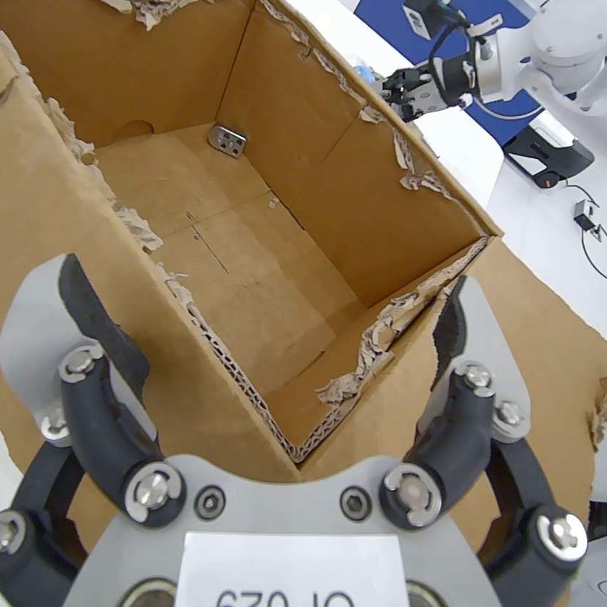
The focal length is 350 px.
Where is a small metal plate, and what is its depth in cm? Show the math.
Position in the image: (226, 142)
Edges: (209, 133), (244, 149)
Apparent span = √((244 − 209)² + (149 − 133)²) = 38 px
Physical span ≈ 4.6 cm
Distance = focal length × physical span ÷ apparent span = 350 × 4.6 ÷ 38 = 42.4 cm
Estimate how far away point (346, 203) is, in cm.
36.1
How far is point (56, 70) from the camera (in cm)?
25.6
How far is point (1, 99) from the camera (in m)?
0.15
